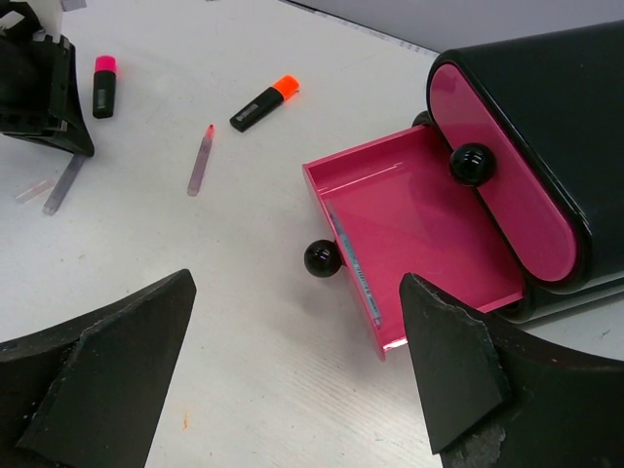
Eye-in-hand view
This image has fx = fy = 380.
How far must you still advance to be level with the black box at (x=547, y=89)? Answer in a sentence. In the gripper's forward direction, the gap from the tips to the black box at (x=547, y=89) measures 15.8 cm.
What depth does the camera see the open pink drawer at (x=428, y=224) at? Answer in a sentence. The open pink drawer at (x=428, y=224) sits 32.9 cm from the camera.
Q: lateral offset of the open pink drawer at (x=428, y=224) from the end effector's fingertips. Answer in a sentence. The lateral shift required before the jaws line up with the open pink drawer at (x=428, y=224) is 10.5 cm to the right.
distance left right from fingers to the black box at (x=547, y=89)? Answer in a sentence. The left-right offset of the black box at (x=547, y=89) with respect to the end effector is 16.3 cm to the right.
